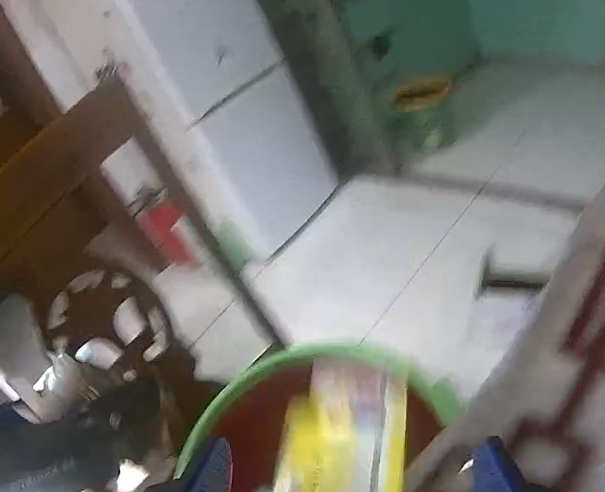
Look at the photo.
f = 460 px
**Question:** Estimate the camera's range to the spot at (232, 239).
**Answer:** It's 175.4 centimeters away.

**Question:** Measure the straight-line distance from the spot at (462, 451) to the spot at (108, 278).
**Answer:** Approximately 45.8 centimeters.

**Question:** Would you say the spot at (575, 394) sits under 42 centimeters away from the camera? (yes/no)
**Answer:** Yes.

